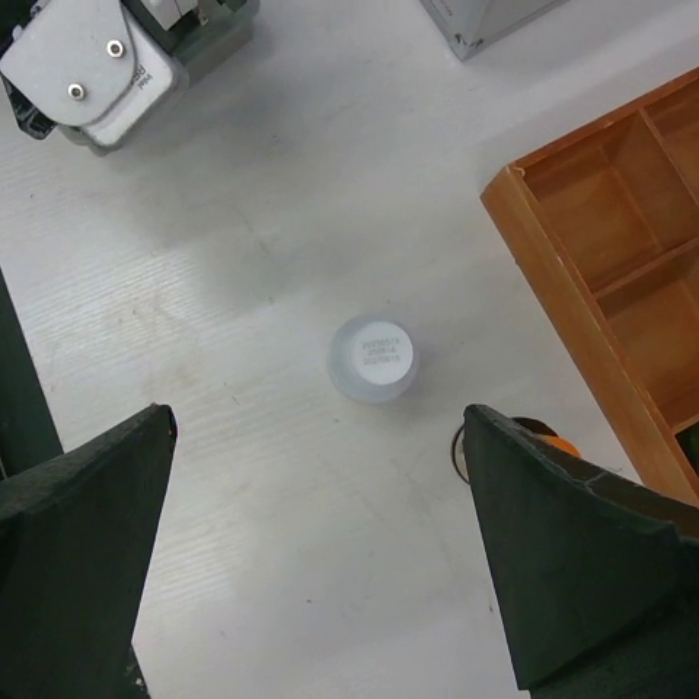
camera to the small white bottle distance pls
25.3 cm.
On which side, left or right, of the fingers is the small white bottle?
Right.
